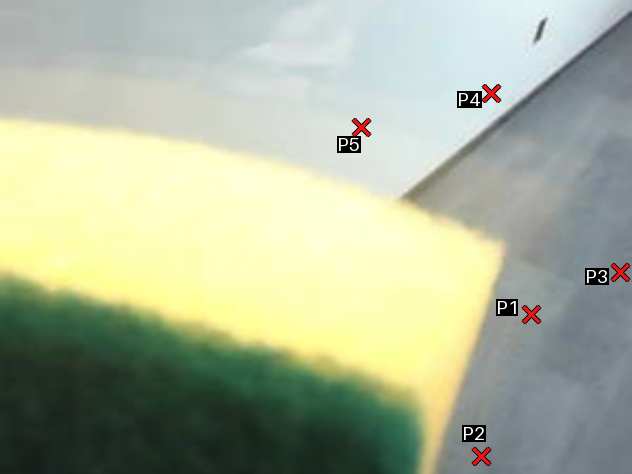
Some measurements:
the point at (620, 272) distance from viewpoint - 2.70 metres
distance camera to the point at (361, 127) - 2.03 metres
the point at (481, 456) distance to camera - 1.83 metres
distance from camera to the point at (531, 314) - 2.38 metres
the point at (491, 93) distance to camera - 3.22 metres
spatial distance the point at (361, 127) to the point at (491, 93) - 1.31 metres
